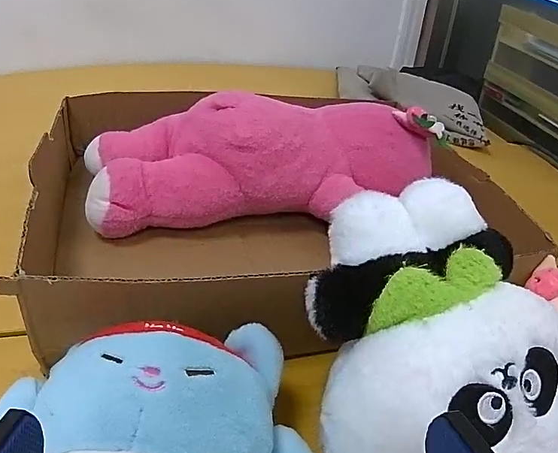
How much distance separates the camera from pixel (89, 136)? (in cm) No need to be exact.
roughly 54 centimeters
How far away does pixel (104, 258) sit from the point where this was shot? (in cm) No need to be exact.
roughly 39 centimeters
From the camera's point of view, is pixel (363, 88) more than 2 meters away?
no
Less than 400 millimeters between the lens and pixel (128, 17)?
no
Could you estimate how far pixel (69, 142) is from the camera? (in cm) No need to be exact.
roughly 52 centimeters
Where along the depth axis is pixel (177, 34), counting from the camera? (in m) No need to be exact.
roughly 1.01 meters
